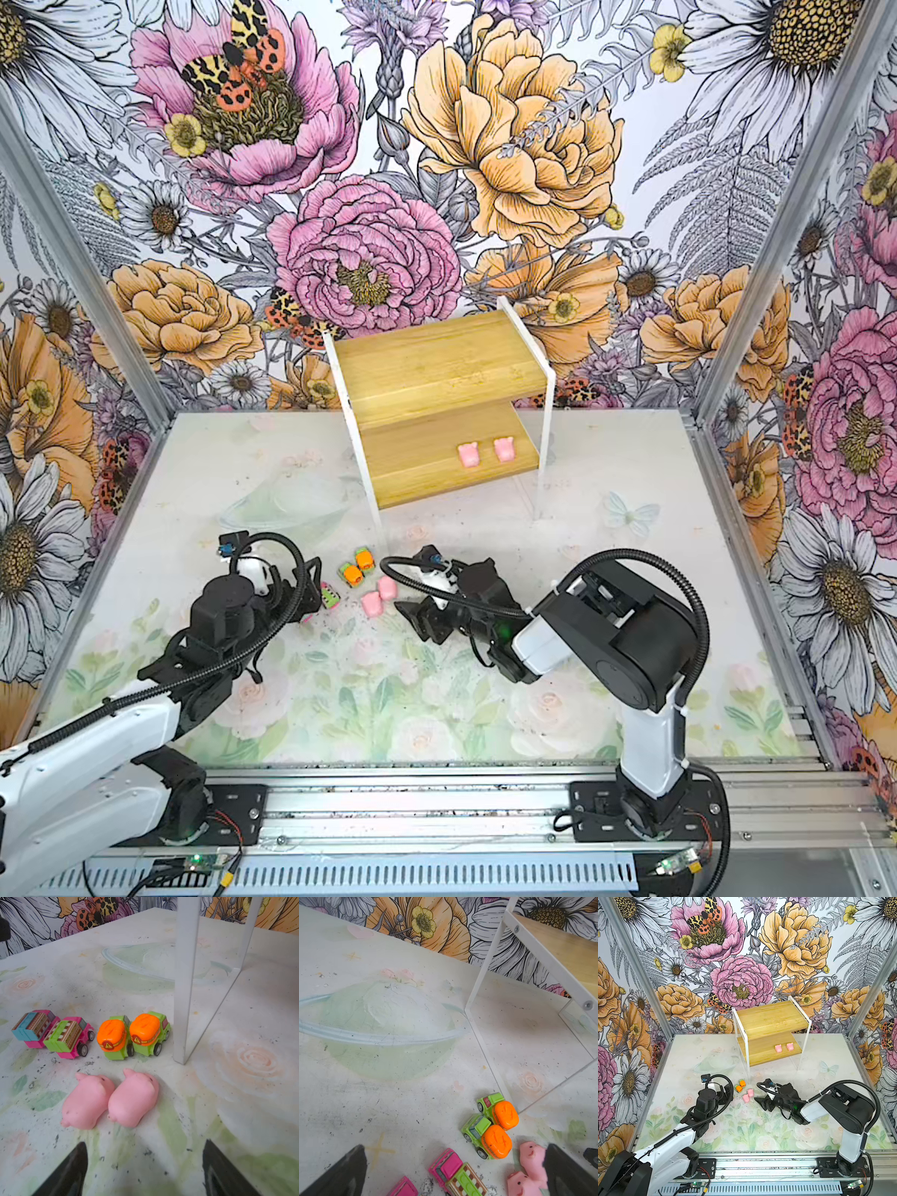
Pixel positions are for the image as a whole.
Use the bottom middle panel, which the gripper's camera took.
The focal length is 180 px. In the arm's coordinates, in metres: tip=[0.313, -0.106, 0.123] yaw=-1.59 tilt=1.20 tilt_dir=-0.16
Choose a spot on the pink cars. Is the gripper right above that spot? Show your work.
Pink cars: at (457, 1174)
Spot straight below the gripper: (416, 1186)
Gap right in the image ≈ 0.030 m
Gap up in the image ≈ 0.006 m
Image right, in the arm's axes = (cos(yaw), sin(yaw)) = (cos(-1.59), sin(-1.59)) = (-0.019, -1.000)
Image up, in the arm's axes = (-sin(yaw), cos(yaw)) = (1.000, -0.019)
Move = gap right × image right + gap up × image up = 0.030 × (-0.019, -1.000) + 0.006 × (1.000, -0.019) = (0.005, -0.030) m
Goal = tip + move = (0.313, -0.106) + (0.005, -0.030) = (0.318, -0.136) m
Length of the move = √(0.005² + (-0.030)²) = 0.030 m
Lined up (within 0.02 m)? 0.030 ≥ 0.02, so no
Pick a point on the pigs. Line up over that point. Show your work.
Pigs: at (529, 1174)
Spot straight below the gripper: (416, 1186)
Gap right in the image ≈ 0.123 m
Gap up in the image ≈ 0.012 m
Image right, in the arm's axes = (cos(yaw), sin(yaw)) = (cos(-1.59), sin(-1.59)) = (-0.019, -1.000)
Image up, in the arm's axes = (-sin(yaw), cos(yaw)) = (1.000, -0.019)
Move = gap right × image right + gap up × image up = 0.123 × (-0.019, -1.000) + 0.012 × (1.000, -0.019) = (0.010, -0.123) m
Goal = tip + move = (0.313, -0.106) + (0.010, -0.123) = (0.323, -0.229) m
Length of the move = √(0.010² + (-0.123)²) = 0.123 m
Lined up before moving (within 0.02 m)? 0.123 ≥ 0.02, so no
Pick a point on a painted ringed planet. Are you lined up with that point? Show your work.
Painted ringed planet: at (377, 1023)
Spot straight below the gripper: (416, 1186)
Gap right in the image ≈ -0.083 m
Gap up in the image ≈ 0.184 m
Image right, in the arm's axes = (cos(yaw), sin(yaw)) = (cos(-1.59), sin(-1.59)) = (-0.019, -1.000)
Image up, in the arm's axes = (-sin(yaw), cos(yaw)) = (1.000, -0.019)
Move = gap right × image right + gap up × image up = -0.083 × (-0.019, -1.000) + 0.184 × (1.000, -0.019) = (0.186, 0.080) m
Goal = tip + move = (0.313, -0.106) + (0.186, 0.080) = (0.499, -0.026) m
Length of the move = √(0.186² + 0.080²) = 0.202 m
Lined up (within 0.02 m)? 0.202 ≥ 0.02, so no
